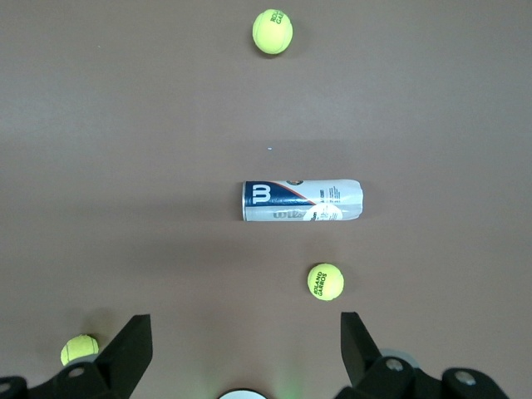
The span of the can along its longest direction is 21.0 centimetres.
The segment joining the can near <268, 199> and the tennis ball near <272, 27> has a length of 28.4 centimetres.
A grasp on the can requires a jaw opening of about 7.1 centimetres.
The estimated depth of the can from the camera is 55.6 centimetres.
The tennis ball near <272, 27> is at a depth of 52.2 centimetres.
